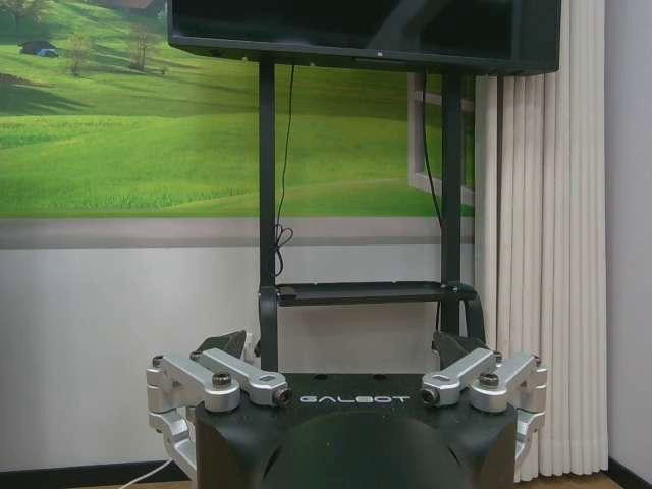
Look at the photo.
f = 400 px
Kindly provide the distance between the spot at (444, 87) and the spot at (625, 293). I need it in cm. -> 77.2 cm
From where this photo was taken, how far away is the spot at (485, 233)? I need it in cm. -> 111.2 cm
If you stretched a string from the spot at (533, 318) straight to the spot at (89, 231), how long would it be? I need it in cm. -> 127.3 cm
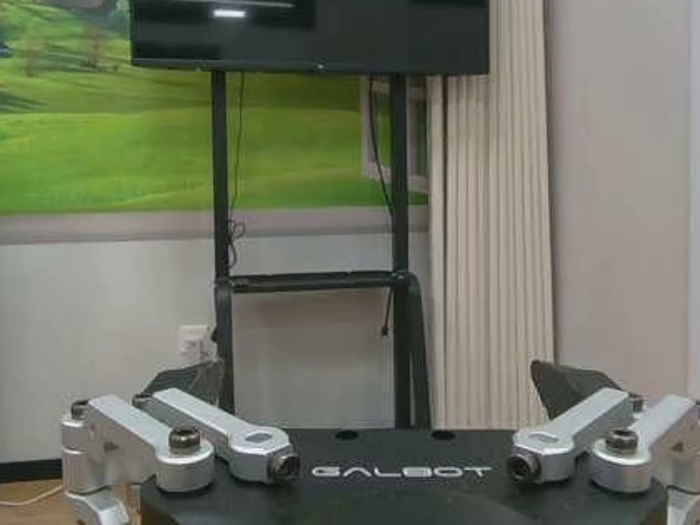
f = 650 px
Kindly provide the distance between the spot at (657, 174) and the spot at (632, 337). I need it in cm. -> 41.7 cm
From where this photo was taken, how far away is the spot at (365, 347)? I need it in cm. -> 204.4 cm
If you stretched a string from the spot at (525, 134) straight to the spot at (35, 270), how long would it be? I need it in cm. -> 146.8 cm
